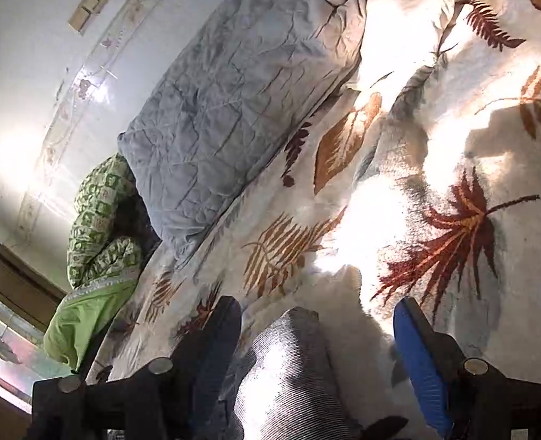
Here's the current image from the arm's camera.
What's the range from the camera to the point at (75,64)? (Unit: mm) 858 millimeters
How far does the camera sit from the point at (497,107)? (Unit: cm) 21.3 centimeters
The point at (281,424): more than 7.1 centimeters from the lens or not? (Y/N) Y
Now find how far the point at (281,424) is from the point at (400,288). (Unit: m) 0.114 meters
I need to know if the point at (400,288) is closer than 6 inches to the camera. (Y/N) N
